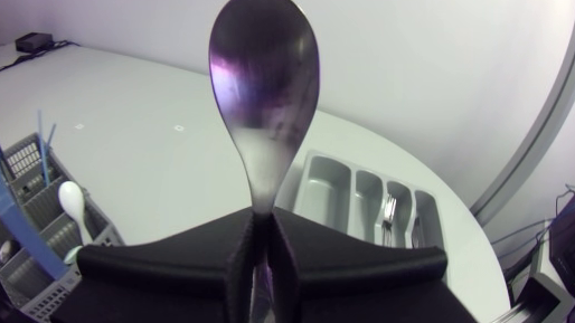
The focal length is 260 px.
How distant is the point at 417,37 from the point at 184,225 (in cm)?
66.3

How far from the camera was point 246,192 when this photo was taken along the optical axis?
1.382ft

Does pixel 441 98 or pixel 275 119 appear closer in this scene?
pixel 275 119

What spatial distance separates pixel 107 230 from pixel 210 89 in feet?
1.716

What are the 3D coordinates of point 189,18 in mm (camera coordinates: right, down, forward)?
(-274, -408, 603)

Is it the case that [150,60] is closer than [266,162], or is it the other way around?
[266,162]

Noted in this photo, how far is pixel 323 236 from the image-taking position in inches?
2.57

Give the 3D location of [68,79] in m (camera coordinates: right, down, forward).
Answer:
(-0.645, -0.233, 0.517)

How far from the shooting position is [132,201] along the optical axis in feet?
1.117

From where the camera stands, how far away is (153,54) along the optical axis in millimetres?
690

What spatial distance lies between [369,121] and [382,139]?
70 millimetres

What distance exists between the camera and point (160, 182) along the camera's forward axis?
384 mm

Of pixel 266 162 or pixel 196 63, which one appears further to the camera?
pixel 196 63

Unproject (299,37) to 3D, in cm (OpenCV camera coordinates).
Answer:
(0.4, -3.8, 7.2)

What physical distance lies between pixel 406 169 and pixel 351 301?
0.627 metres

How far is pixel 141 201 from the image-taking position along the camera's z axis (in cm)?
34.7

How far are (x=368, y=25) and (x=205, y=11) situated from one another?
43.9 cm

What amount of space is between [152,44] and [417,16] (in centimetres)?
78.1

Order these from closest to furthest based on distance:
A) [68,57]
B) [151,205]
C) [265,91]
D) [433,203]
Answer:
[265,91] < [151,205] < [433,203] < [68,57]

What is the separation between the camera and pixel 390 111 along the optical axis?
2.221 feet

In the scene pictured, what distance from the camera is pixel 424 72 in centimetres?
58.5

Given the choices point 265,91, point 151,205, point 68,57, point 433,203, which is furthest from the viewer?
point 68,57

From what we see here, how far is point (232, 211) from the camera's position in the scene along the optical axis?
0.386 metres
